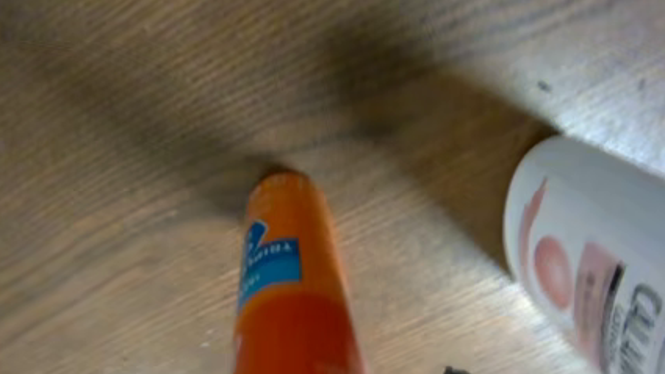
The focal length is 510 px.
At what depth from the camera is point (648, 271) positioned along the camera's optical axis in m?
0.12

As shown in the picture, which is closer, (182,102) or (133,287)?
(182,102)

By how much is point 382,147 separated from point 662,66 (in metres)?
0.09

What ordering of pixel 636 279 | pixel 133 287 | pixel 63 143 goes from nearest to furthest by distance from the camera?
pixel 636 279 → pixel 63 143 → pixel 133 287

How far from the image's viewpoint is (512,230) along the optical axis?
0.582 feet

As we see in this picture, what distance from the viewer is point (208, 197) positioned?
172mm

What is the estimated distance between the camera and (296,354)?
89 mm

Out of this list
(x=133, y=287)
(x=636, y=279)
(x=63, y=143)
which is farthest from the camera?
(x=133, y=287)

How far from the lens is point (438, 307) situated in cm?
19.8

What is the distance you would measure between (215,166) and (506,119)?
97 mm

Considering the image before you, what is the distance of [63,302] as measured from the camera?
179 millimetres

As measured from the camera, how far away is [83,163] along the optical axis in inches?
6.38

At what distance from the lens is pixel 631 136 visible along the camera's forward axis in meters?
0.18

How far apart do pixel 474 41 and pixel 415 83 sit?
21 millimetres

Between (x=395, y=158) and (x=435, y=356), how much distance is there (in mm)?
86

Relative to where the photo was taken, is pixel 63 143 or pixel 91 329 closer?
pixel 63 143

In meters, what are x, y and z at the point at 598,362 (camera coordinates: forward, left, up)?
(0.135, -0.067, -0.045)

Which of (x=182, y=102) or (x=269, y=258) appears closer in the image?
(x=269, y=258)

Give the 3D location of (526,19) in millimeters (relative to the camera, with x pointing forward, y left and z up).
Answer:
(164, -58, 50)

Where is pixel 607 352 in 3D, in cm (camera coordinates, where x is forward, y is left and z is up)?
(12.9, -6.6, -4.0)

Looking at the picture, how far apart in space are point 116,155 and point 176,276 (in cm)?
4.9

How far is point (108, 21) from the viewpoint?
5.85 inches

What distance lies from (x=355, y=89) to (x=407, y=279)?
73 millimetres
